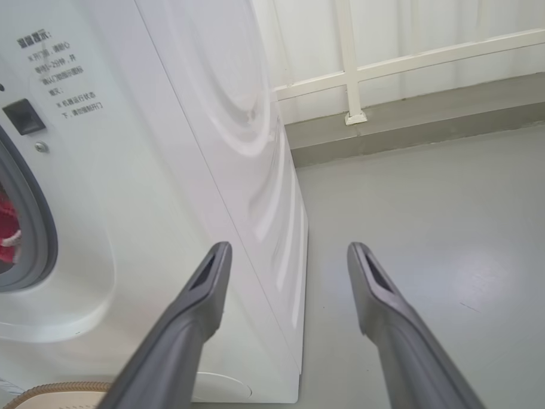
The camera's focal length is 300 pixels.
Q1. Distance from the white railing at (352, 66) to pixel (294, 351)?
1) 94.8 centimetres
2) 284.3 centimetres
3) 54.7 centimetres
4) 164.1 centimetres
A1. 1

Q2. How far away does the white railing at (352, 66) sit from the point where this was shot?
1) 102.8 centimetres
2) 24.9 centimetres
3) 50.6 centimetres
4) 12.2 centimetres
A2. 1

Q3. Measure the straight-line distance from pixel (147, 11) to pixel (273, 121).
1) 37.3 centimetres
2) 67.0 centimetres
3) 120.2 centimetres
A3. 1

Q4. What distance is pixel (128, 137) from the camera at?
1) 35.0 centimetres
2) 19.3 centimetres
3) 10.6 centimetres
A4. 2

Q5. From where this photo was taken, how far away is pixel (432, 95)?
1) 77.1 centimetres
2) 113.7 centimetres
3) 52.3 centimetres
4) 167.6 centimetres
A5. 2

Q6. Distance between pixel (544, 229) and pixel (128, 137) please
1) 76.8 centimetres
2) 150.3 centimetres
A6. 1

Q7. For this image, is pixel (544, 229) less than 93 centimetres away from the camera?
1) Yes
2) No
A7. 1

Q8. depth of pixel (481, 70)
1) 38.2 centimetres
2) 109.3 centimetres
3) 64.6 centimetres
A8. 2

